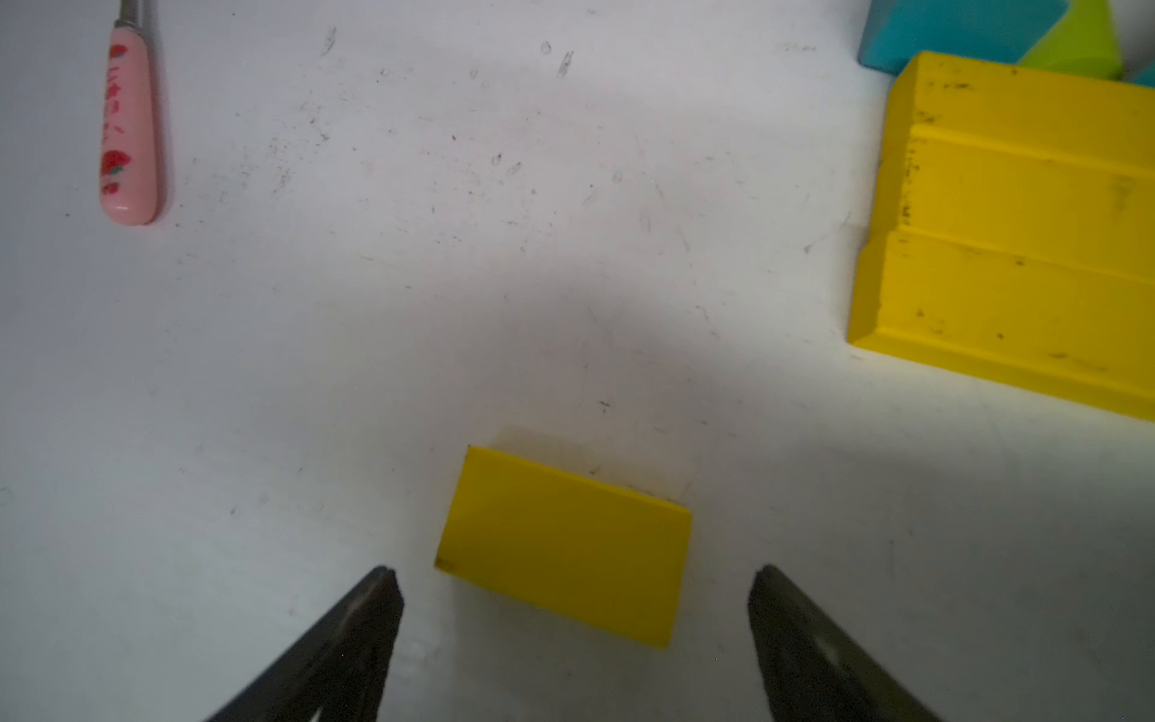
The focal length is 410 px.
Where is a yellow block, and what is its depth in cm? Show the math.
Pixel: (1004, 287)
Endpoints: (1000, 381), (1049, 73)
Size in the image = sqrt((1049 - 1000)^2 + (381 - 73)^2) = 312 px
Real size ≈ 8.8 cm
Depth = focal length * real size / size in the image = 410 * 8.8 / 312 = 11.6 cm
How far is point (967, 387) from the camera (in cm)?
11.4
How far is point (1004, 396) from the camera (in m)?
0.113
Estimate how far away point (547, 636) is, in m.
0.111
